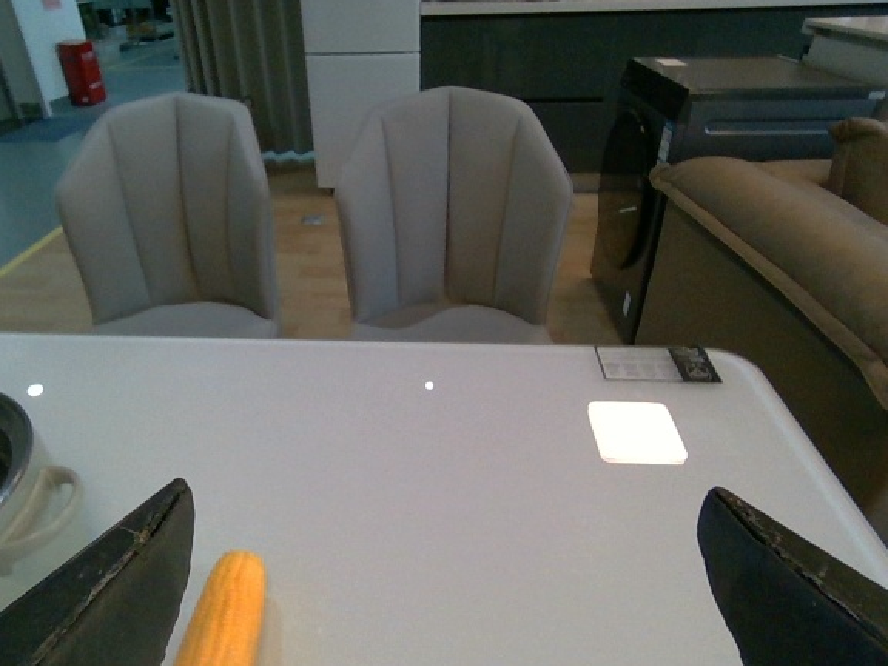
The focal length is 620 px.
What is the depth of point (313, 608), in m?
0.462
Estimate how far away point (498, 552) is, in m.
0.517
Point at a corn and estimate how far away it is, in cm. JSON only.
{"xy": [215, 642], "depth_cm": 38.7}
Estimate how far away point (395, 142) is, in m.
1.181
